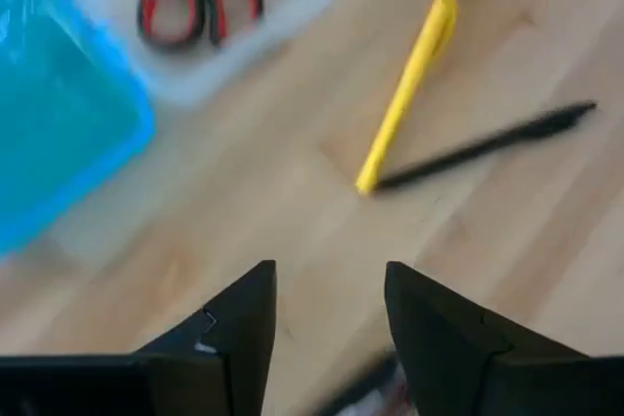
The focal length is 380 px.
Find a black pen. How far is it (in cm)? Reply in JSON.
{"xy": [556, 121], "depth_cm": 22.3}
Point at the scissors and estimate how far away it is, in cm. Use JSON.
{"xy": [176, 42], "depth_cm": 21.4}
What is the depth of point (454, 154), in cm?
22.2
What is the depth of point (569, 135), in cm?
22.9
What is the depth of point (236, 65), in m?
0.227
